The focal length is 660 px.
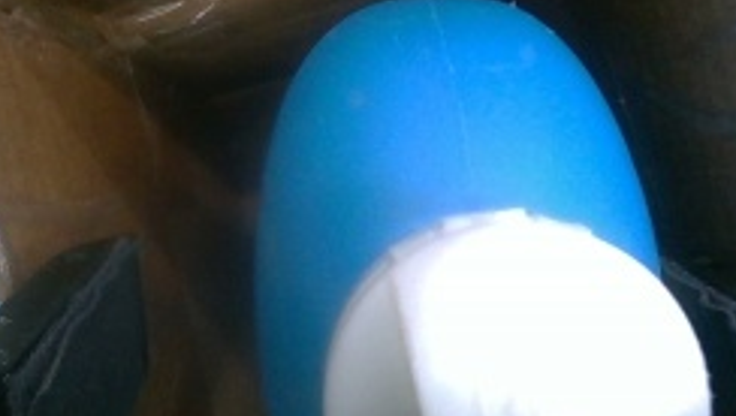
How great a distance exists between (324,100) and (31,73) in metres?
0.057

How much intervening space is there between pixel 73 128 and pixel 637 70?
0.309 feet

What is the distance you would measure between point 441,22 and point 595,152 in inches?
0.93

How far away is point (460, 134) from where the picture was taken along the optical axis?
6.7 cm

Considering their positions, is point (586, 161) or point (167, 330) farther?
point (167, 330)

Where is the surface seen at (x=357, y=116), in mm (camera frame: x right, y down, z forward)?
(-1, -10, 71)

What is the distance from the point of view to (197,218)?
0.558 feet

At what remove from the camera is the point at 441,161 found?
65mm

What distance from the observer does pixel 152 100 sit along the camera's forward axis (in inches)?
6.20

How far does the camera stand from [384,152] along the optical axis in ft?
0.219

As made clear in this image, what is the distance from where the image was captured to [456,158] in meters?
0.065

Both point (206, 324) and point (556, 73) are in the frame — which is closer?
point (556, 73)

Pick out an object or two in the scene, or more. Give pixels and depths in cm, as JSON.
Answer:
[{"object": "blue bottle", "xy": [444, 152], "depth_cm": 6.6}, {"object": "white cap", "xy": [517, 411], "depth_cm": 4.3}]

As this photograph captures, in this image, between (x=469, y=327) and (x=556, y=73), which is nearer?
(x=469, y=327)

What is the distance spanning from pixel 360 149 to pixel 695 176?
2.17 inches

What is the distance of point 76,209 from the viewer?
0.346ft

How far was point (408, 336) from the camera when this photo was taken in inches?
1.99

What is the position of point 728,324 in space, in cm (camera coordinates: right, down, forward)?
(3.8, 1.2, 7.1)
